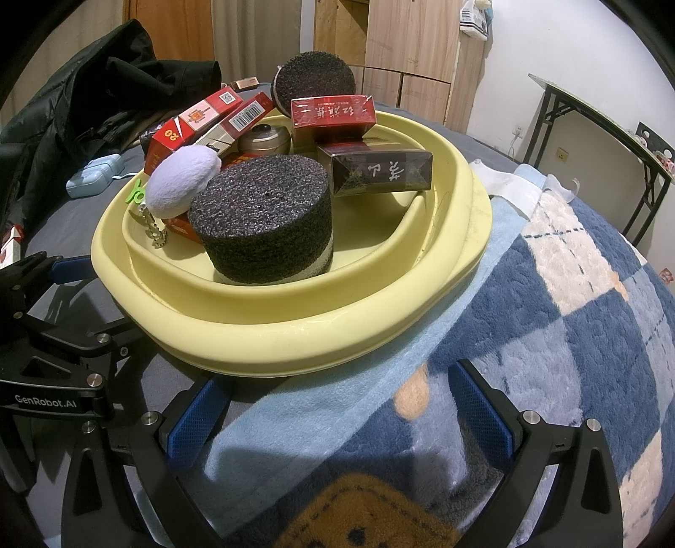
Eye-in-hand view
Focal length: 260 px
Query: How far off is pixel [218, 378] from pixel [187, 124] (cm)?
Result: 17.2 cm
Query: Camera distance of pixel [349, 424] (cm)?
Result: 9.3 cm
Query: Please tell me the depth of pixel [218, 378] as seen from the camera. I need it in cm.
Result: 9.5 cm
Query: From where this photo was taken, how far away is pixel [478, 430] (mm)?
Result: 79 mm
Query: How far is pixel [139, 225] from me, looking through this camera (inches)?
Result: 5.7 in
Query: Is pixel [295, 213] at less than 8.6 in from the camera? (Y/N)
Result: Y
